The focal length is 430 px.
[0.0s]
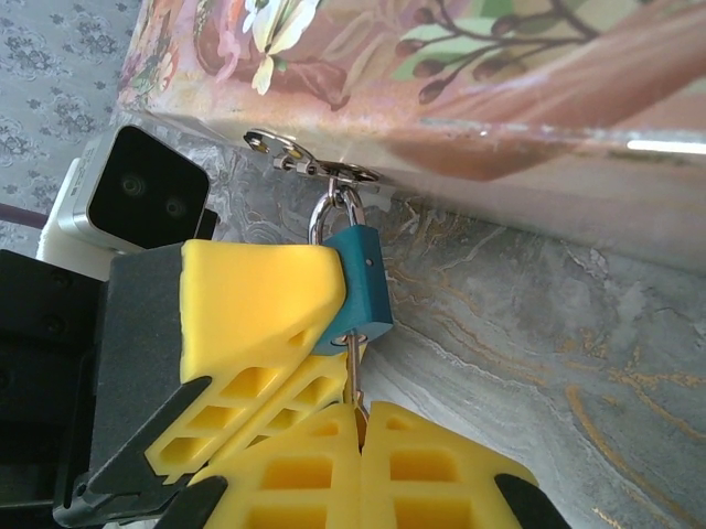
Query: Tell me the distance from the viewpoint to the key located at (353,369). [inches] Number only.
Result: 4.1
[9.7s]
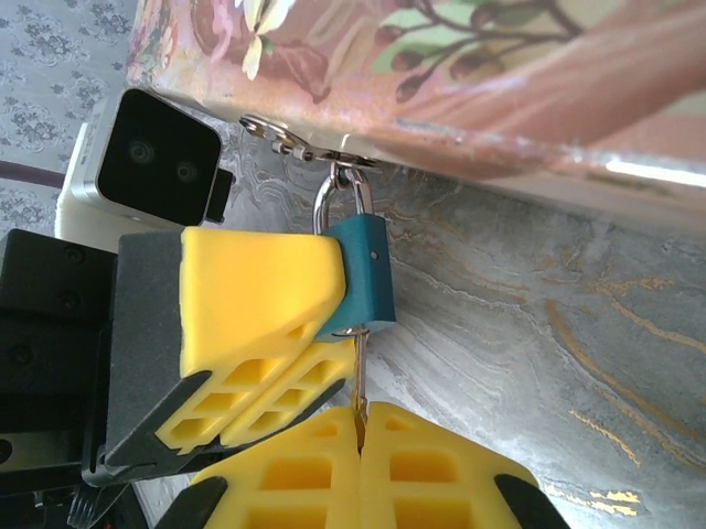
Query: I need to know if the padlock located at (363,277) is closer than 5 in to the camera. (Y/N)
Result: Y
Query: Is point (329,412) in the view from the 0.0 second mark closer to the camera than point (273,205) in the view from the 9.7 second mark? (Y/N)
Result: Y
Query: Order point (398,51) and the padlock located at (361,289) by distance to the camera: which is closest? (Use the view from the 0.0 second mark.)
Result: point (398,51)
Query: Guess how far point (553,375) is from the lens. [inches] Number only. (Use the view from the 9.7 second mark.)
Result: 4.6
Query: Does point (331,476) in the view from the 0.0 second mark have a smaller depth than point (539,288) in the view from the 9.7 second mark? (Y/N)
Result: Y
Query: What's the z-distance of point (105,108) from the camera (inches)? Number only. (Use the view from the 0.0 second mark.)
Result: 24.2
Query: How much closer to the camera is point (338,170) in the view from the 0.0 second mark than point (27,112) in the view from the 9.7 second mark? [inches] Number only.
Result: 18.0
